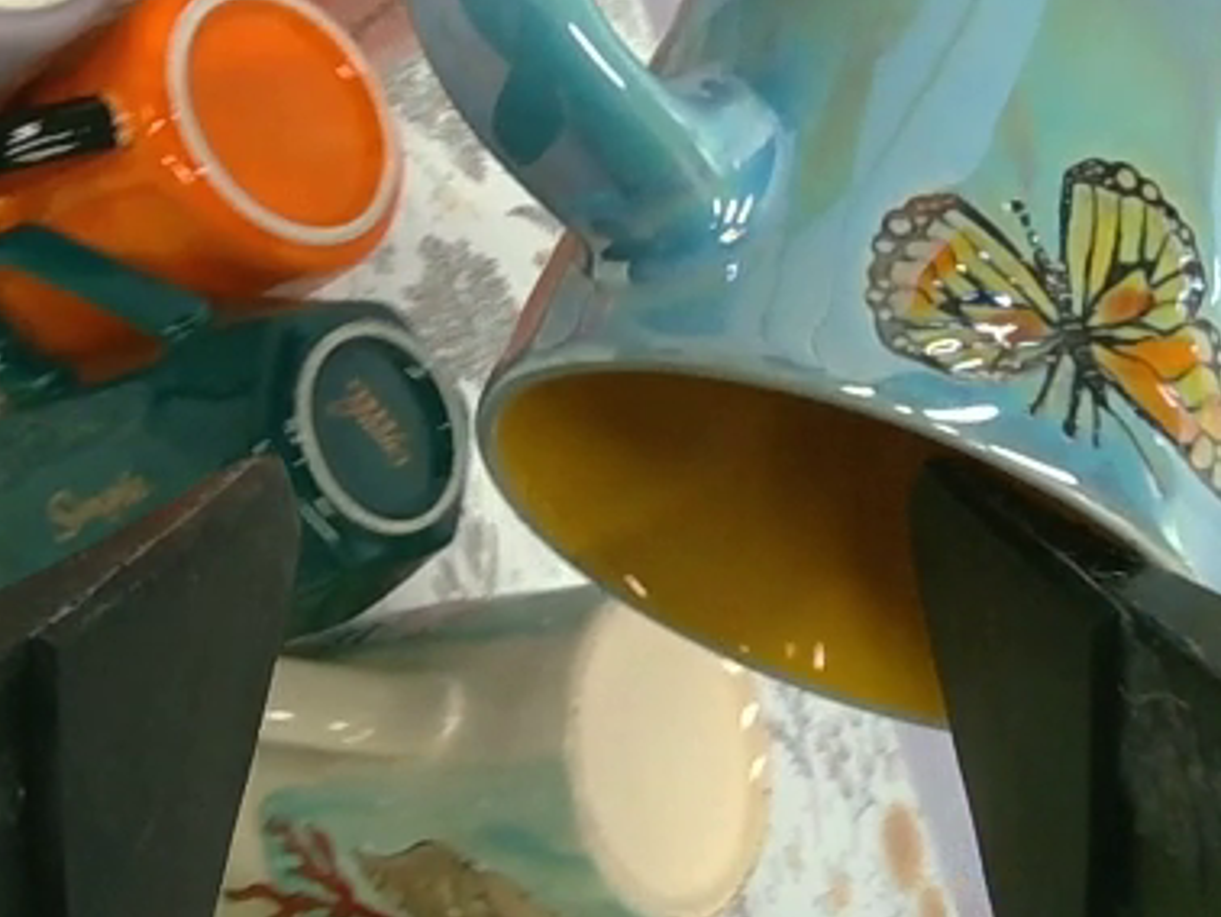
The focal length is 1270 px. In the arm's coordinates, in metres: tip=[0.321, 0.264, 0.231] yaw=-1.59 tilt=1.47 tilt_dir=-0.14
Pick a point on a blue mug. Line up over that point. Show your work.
Blue mug: at (957, 179)
Spot straight below the gripper: (592, 494)
Gap right in the picture ≈ -0.017 m (measured in the arm's xy plane; from this camera angle, the point appears right of the landing spot)
Gap up in the picture ≈ 0.009 m
Picture right, in the arm's axes = (cos(yaw), sin(yaw)) = (cos(-1.59), sin(-1.59)) = (-0.019, -1.000)
Picture up, in the arm's axes = (-sin(yaw), cos(yaw)) = (1.000, -0.019)
Move = gap right * picture right + gap up * picture up = -0.017 * (-0.019, -1.000) + 0.009 * (1.000, -0.019) = (0.009, 0.017) m
Goal = tip + move = (0.321, 0.264) + (0.009, 0.017) = (0.330, 0.281) m
Distance to move = sqrt(0.009^2 + 0.017^2) = 0.019 m
Lined up before the move (within 0.02 m)? 0.019 < 0.02, so yes
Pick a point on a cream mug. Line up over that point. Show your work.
Cream mug: at (518, 770)
Spot straight below the gripper: (592, 494)
Gap right in the picture ≈ 0.085 m (measured in the arm's xy plane; from this camera angle, the point appears left of the landing spot)
Gap up in the picture ≈ -0.005 m
Picture right, in the arm's axes = (cos(yaw), sin(yaw)) = (cos(-1.59), sin(-1.59)) = (-0.019, -1.000)
Picture up, in the arm's axes = (-sin(yaw), cos(yaw)) = (1.000, -0.019)
Move = gap right * picture right + gap up * picture up = 0.085 * (-0.019, -1.000) + (-0.005) * (1.000, -0.019) = (-0.007, -0.085) m
Goal = tip + move = (0.321, 0.264) + (-0.007, -0.085) = (0.314, 0.179) m
Distance to move = sqrt((-0.007)^2 + (-0.085)^2) = 0.085 m
Lined up before the move (within 0.02 m)? 0.085 >= 0.02, so no
